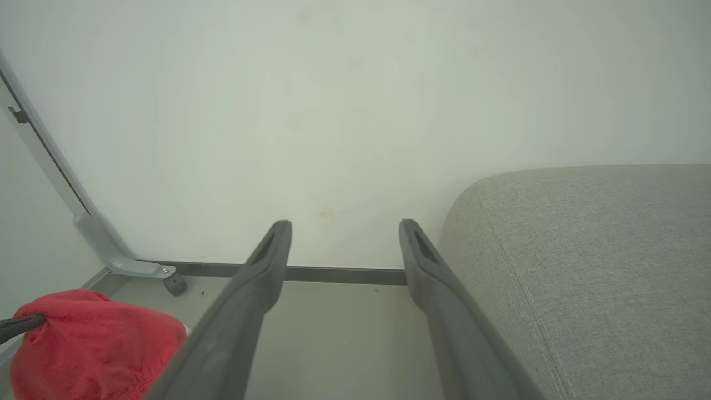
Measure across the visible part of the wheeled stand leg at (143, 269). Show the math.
Physical size ≈ 30.6 cm
Opposite edges: (80, 231), (181, 293)
Apparent size = √((181 − 80)² + (293 − 231)²) = 119 px
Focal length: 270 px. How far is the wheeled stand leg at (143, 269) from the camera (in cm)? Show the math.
Depth = focal length × physical size ÷ apparent size = 270 × 30.6 ÷ 119 = 69.4 cm
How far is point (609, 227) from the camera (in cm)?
25.9
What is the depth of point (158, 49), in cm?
45.5
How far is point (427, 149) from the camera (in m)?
0.48
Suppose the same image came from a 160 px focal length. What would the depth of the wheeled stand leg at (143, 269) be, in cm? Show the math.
Depth = focal length × physical size ÷ apparent size = 160 × 30.6 ÷ 119 = 41.1 cm
